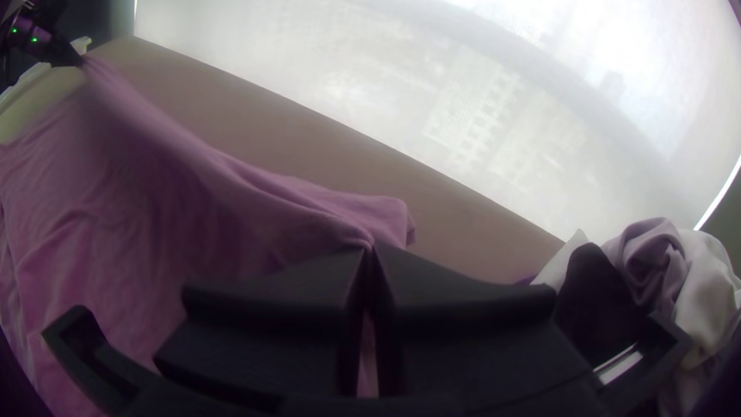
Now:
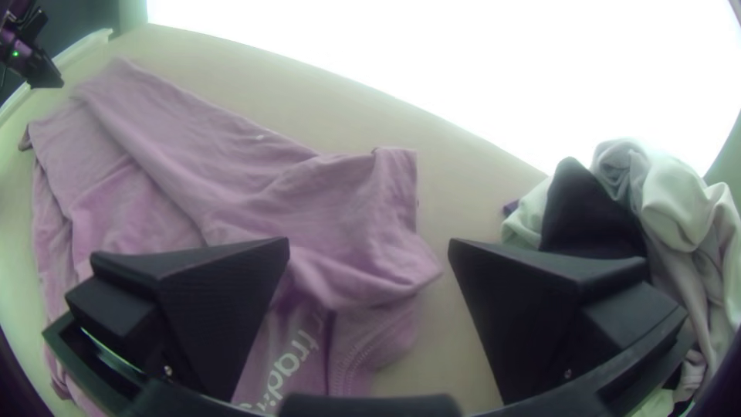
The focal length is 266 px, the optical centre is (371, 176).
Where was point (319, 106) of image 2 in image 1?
[277, 156]
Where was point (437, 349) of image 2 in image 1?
out of view
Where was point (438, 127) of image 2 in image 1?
[426, 183]
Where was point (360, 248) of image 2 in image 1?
hidden
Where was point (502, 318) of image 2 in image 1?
on the gripper
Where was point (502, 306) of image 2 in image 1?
on the gripper
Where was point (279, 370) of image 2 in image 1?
out of view
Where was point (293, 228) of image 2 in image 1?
hidden
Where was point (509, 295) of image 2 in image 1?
on the gripper
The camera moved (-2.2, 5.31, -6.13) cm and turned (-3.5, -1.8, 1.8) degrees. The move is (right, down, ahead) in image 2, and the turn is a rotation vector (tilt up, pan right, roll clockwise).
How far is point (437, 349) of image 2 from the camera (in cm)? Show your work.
Match in image 1: out of view, so can't triangulate
Depth by eye ≈ 14.8 cm
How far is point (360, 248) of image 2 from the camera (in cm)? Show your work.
Match in image 1: hidden, so can't triangulate
Depth by eye ≈ 16.5 cm
